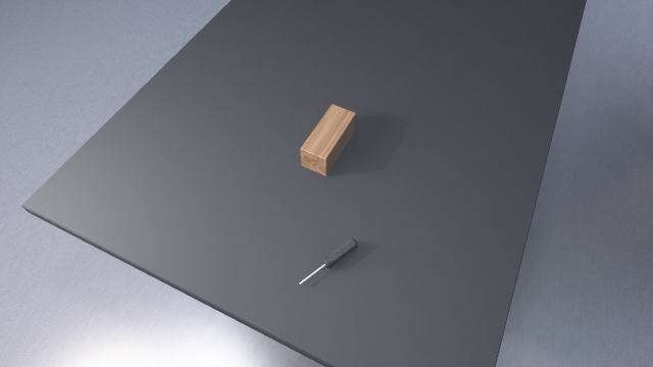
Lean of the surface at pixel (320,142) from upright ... 90°
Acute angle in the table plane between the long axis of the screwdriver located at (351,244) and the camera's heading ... 51°
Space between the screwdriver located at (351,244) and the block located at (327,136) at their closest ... 14.3 centimeters
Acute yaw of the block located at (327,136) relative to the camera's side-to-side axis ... 62°
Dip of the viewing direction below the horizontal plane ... 57°
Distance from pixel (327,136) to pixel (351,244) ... 21.3 centimeters
